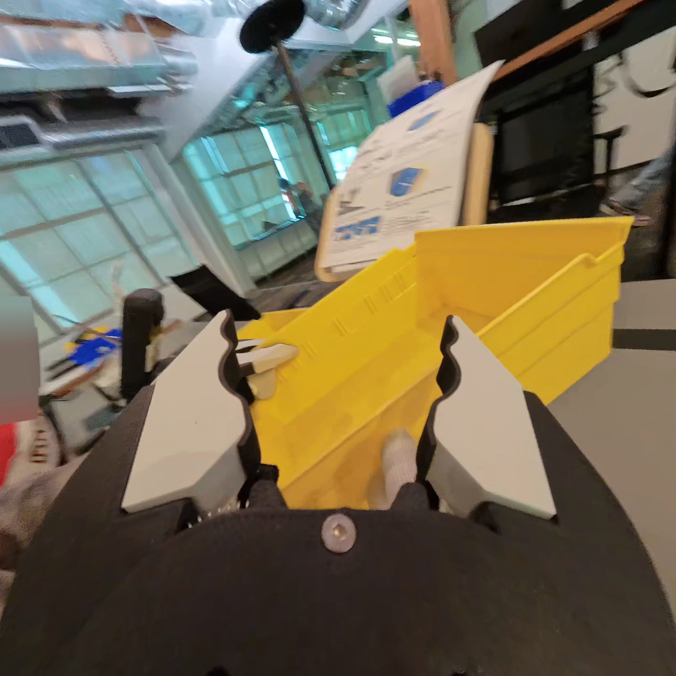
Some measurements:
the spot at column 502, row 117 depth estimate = 158 cm
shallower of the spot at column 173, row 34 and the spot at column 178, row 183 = the spot at column 173, row 34
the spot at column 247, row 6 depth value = 245 cm
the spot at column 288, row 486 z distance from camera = 15 cm
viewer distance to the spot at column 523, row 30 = 119 cm
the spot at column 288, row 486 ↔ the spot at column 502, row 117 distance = 216 cm
